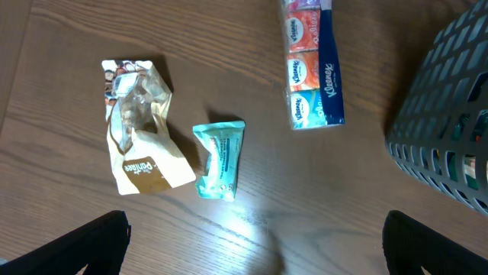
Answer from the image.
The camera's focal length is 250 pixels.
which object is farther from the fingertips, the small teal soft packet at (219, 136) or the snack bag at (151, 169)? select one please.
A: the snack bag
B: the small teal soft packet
A: the snack bag
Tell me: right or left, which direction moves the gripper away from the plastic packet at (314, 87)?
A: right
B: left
B: left
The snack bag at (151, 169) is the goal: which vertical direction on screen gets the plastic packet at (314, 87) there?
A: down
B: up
A: down
